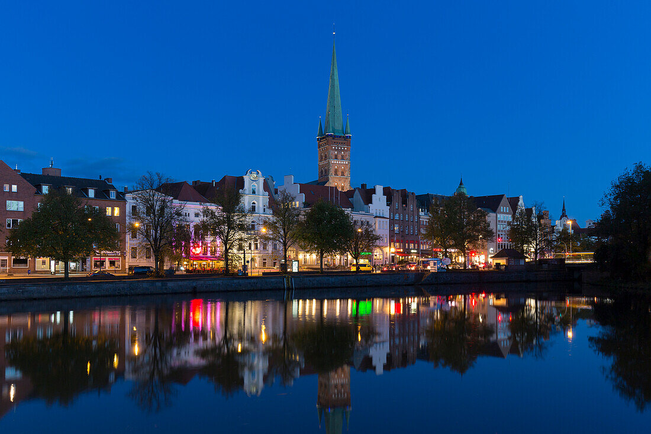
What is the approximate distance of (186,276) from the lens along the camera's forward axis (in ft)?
220

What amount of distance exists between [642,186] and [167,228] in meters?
57.9

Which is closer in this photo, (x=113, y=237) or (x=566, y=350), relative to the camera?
(x=566, y=350)

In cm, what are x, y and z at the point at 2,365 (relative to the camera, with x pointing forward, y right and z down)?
(2484, -1318, 607)

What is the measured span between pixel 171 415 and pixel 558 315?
1508 inches

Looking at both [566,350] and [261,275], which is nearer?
[566,350]

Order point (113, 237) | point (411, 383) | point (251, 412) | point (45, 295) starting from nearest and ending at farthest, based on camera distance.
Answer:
1. point (251, 412)
2. point (411, 383)
3. point (45, 295)
4. point (113, 237)

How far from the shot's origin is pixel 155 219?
70.8 meters

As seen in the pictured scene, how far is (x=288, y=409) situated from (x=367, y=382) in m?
4.84

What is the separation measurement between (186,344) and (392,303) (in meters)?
30.0

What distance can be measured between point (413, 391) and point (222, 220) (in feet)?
187

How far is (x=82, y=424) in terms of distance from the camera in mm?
17328

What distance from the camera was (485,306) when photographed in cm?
5712

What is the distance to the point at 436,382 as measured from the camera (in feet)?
75.9

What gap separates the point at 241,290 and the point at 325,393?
47008 mm

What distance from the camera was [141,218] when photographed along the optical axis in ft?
246

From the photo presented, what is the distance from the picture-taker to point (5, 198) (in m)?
79.6

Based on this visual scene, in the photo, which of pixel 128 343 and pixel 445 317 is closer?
pixel 128 343

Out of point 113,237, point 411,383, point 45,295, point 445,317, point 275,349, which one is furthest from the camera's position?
point 113,237

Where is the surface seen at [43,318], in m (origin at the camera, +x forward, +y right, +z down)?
(40.94, -18.98, 6.85)

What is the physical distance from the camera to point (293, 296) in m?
64.0

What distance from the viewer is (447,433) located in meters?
16.8

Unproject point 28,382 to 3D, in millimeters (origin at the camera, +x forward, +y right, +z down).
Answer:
(21953, -10732, 5959)
